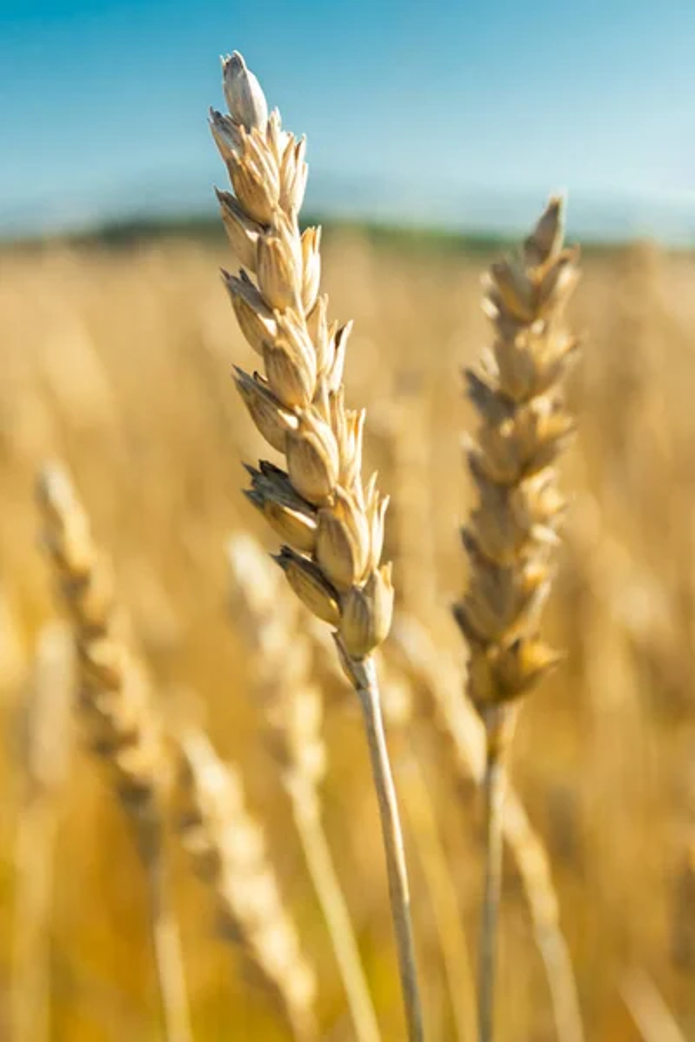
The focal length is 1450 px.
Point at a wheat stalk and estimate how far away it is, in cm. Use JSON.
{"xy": [515, 818], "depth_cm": 29.3}
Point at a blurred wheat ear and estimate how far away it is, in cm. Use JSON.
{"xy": [242, 881], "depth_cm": 28.2}
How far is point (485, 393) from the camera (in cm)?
21.6
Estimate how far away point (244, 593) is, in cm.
29.3
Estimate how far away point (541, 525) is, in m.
0.214
